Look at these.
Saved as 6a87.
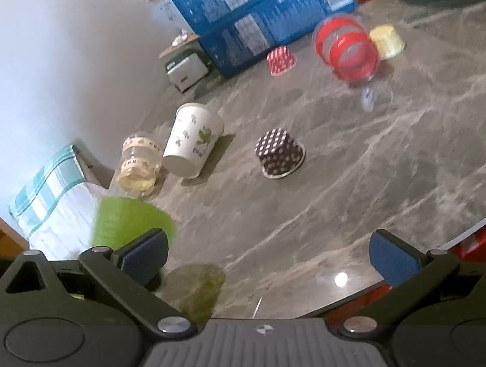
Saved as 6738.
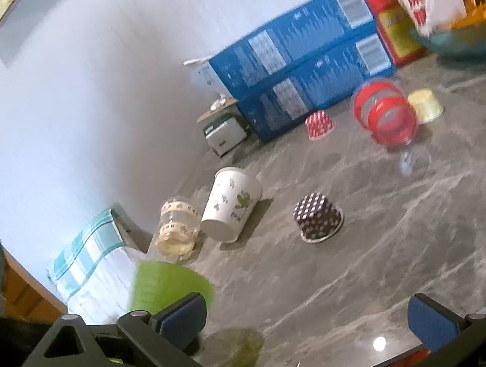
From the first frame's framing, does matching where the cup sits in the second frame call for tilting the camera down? No
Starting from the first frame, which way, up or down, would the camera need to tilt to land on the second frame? Up
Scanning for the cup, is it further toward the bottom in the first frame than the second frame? No
